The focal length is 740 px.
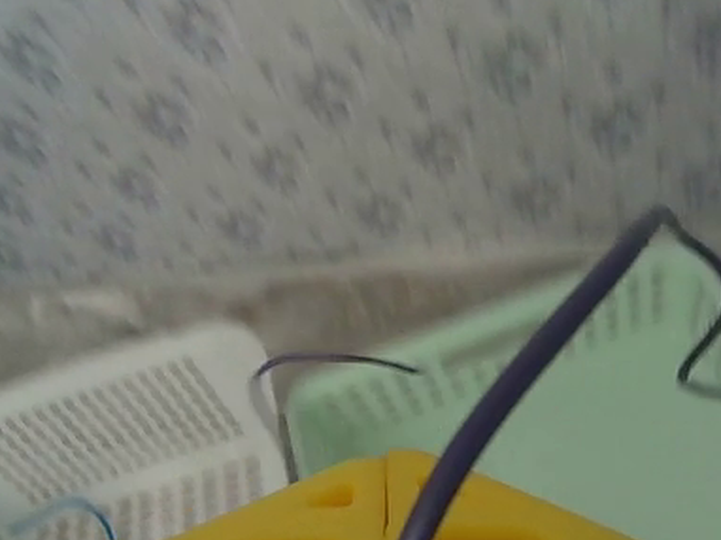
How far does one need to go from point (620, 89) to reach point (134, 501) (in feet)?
1.369

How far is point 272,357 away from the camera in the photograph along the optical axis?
0.559 m

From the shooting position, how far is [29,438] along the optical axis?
0.480 metres

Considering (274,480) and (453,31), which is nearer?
(453,31)

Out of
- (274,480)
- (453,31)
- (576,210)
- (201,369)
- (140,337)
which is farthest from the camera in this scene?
(140,337)

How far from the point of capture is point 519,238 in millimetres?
566

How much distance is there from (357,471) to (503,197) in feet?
1.499

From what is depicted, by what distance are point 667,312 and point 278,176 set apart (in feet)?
0.905

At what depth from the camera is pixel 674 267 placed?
41.9 cm

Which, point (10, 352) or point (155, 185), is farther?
point (10, 352)

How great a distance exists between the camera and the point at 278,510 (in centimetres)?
7.8

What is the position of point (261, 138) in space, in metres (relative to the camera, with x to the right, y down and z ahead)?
(-0.067, -0.089, 0.496)

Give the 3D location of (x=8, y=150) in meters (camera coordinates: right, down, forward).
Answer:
(-0.255, -0.087, 0.531)

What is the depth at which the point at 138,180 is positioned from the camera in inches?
21.57

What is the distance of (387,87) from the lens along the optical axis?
445 mm

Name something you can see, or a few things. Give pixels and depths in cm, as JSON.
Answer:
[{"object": "green basket", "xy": [601, 455], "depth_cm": 44.8}]

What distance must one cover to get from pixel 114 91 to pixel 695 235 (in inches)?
16.30

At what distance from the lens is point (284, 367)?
1.816 ft
